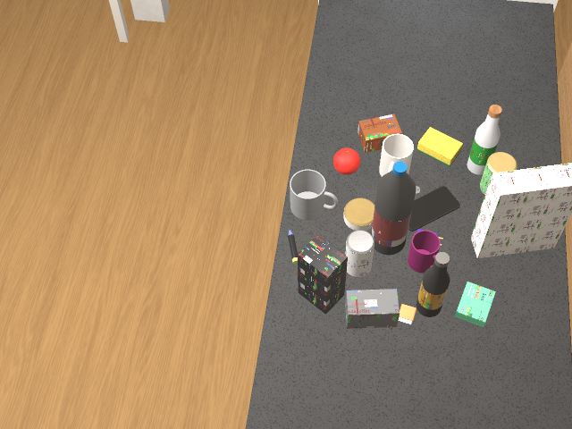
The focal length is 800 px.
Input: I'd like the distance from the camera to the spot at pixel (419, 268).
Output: 6.4 ft
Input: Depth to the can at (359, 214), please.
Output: 6.7 ft
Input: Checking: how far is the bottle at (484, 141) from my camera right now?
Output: 6.6 ft
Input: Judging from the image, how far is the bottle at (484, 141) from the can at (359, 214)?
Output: 1.2 ft
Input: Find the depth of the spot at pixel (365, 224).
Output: 6.6 ft
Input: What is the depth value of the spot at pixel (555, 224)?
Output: 6.3 ft
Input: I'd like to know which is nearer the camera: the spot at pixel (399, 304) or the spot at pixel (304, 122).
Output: the spot at pixel (399, 304)
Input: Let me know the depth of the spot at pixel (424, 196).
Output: 6.9 ft
